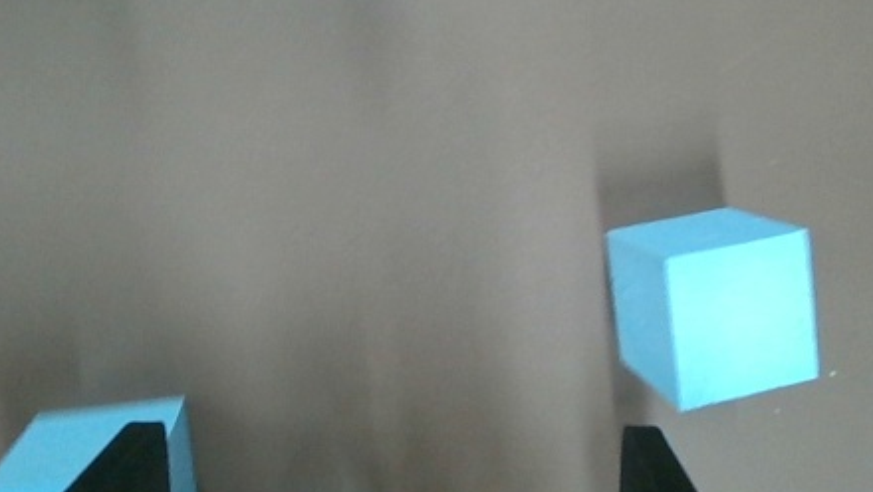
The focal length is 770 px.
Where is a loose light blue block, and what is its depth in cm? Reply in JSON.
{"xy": [715, 306], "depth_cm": 29.1}
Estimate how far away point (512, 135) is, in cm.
33.1
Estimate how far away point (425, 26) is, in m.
0.319
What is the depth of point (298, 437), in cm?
32.9
